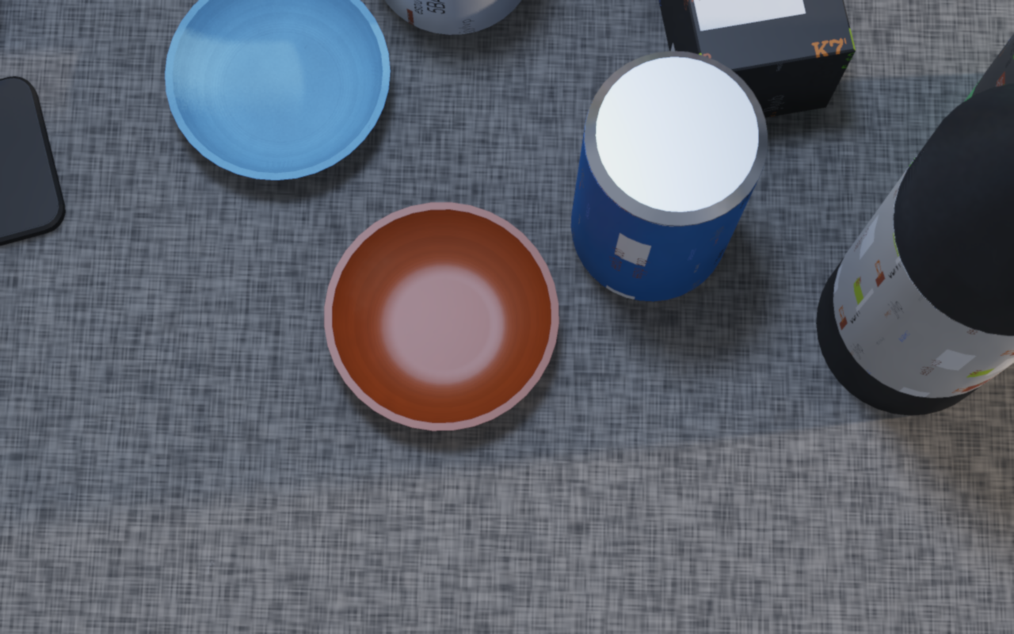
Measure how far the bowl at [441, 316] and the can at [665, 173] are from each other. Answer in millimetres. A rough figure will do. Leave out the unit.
146

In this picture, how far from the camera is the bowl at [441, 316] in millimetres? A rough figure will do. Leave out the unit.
757

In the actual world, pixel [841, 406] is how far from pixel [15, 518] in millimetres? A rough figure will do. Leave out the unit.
341

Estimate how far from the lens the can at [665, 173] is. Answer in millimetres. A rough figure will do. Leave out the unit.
649

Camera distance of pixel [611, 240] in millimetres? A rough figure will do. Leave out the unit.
695

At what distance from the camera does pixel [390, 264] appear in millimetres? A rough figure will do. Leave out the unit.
759

